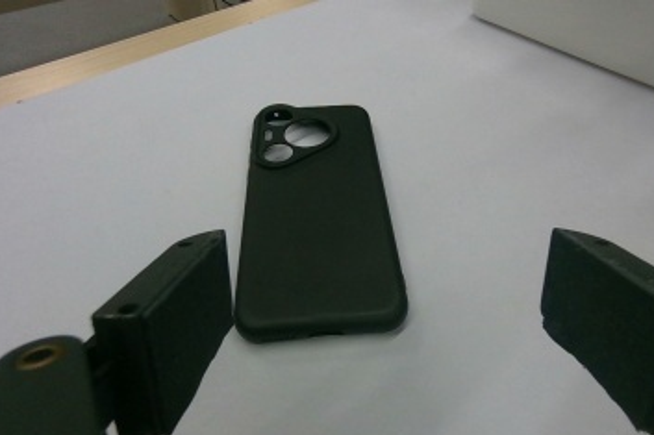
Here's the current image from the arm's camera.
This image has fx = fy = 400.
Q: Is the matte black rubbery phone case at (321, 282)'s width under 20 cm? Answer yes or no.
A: yes
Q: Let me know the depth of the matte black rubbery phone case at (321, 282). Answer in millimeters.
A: approximately 186 mm
